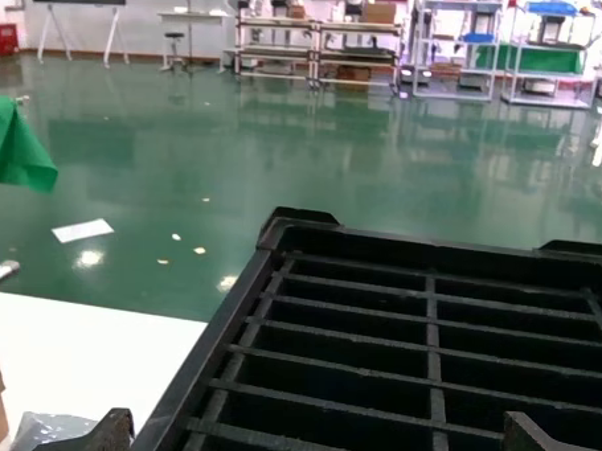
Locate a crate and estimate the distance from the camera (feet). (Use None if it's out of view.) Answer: (443,329), 1.4 feet
